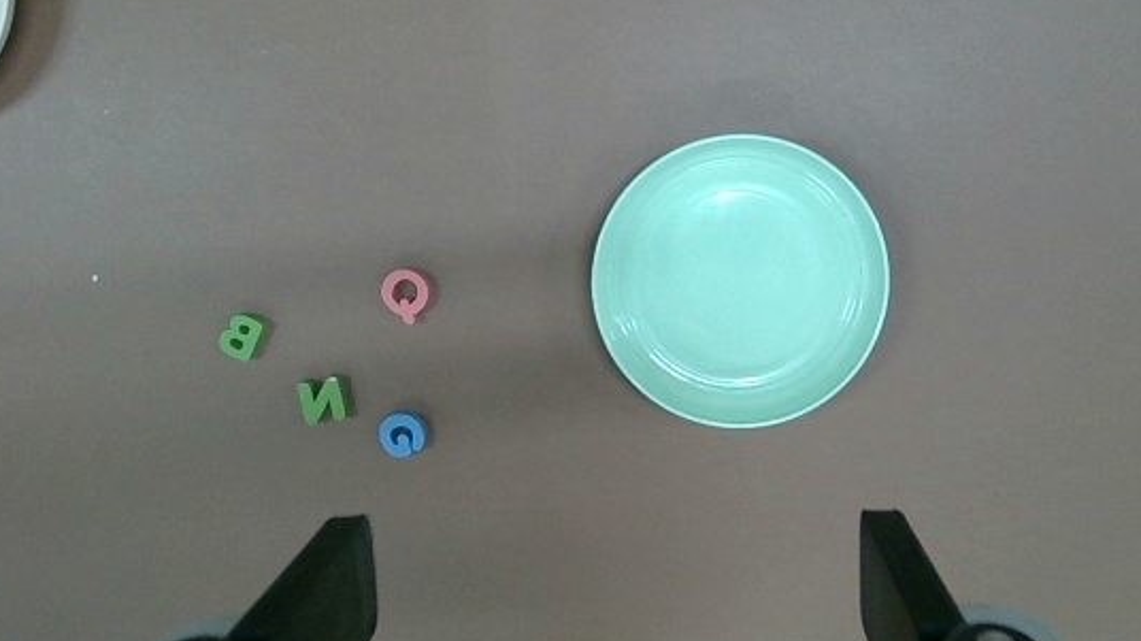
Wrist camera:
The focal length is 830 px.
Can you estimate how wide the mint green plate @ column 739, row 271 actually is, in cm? approximately 19.8 centimetres
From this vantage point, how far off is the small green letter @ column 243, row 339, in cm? approximately 57.3 centimetres
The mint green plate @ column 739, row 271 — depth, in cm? approximately 57.0 centimetres
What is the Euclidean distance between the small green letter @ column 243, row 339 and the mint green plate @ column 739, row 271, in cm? approximately 35.0 centimetres
